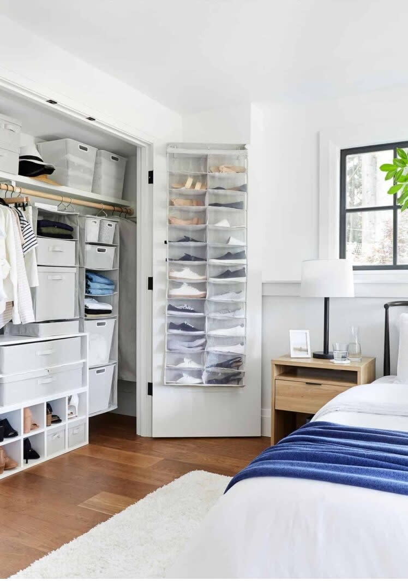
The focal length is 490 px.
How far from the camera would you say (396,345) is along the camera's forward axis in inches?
133

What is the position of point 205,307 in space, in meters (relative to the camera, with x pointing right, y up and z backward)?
(0.01, -0.13, -3.72)

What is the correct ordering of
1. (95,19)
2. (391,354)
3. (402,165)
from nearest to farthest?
(402,165)
(95,19)
(391,354)

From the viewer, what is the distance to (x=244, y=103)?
3.74 meters

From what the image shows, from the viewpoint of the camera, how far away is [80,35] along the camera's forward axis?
2.75 metres

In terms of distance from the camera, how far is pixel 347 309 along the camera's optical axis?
3.57 m

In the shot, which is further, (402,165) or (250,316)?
(250,316)

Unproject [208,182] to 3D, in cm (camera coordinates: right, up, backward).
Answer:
(3, 82, -373)

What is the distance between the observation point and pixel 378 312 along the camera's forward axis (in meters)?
3.46

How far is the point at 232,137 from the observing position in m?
3.81

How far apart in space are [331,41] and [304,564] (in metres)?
2.70

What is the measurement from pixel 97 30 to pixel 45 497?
8.45ft

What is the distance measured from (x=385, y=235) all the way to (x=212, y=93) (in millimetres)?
1627

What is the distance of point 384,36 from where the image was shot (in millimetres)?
2756

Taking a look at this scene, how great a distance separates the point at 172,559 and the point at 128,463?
126cm

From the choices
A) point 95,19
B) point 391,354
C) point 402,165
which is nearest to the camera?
point 402,165

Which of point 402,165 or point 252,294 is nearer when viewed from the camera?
point 402,165

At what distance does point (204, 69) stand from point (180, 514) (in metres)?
2.65

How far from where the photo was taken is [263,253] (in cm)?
386

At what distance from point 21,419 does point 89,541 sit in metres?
1.14

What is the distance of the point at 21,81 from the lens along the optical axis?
2646 mm

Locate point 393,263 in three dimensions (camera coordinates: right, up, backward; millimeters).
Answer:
(1349, 193, -3488)

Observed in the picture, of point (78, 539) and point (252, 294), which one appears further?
point (252, 294)
